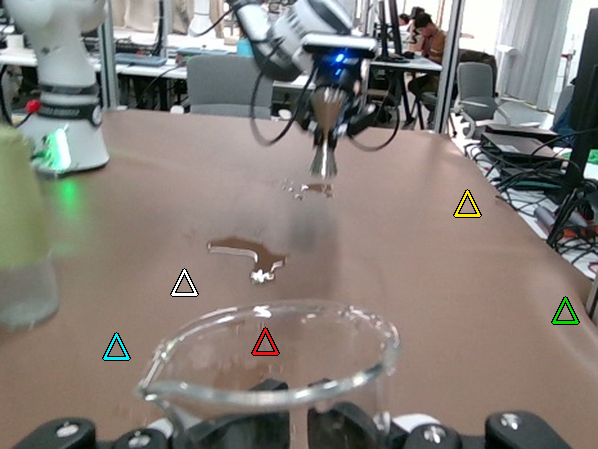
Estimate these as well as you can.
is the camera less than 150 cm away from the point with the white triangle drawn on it Yes.
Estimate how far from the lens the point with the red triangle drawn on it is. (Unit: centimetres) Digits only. 16.8
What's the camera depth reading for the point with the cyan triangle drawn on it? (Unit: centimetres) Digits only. 60.1
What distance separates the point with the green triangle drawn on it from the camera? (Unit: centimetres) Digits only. 71.2
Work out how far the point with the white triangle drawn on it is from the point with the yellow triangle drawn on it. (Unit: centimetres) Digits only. 66.2
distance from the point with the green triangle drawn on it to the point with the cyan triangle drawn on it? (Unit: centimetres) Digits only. 61.6
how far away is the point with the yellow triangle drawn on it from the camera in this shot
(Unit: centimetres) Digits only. 109.4
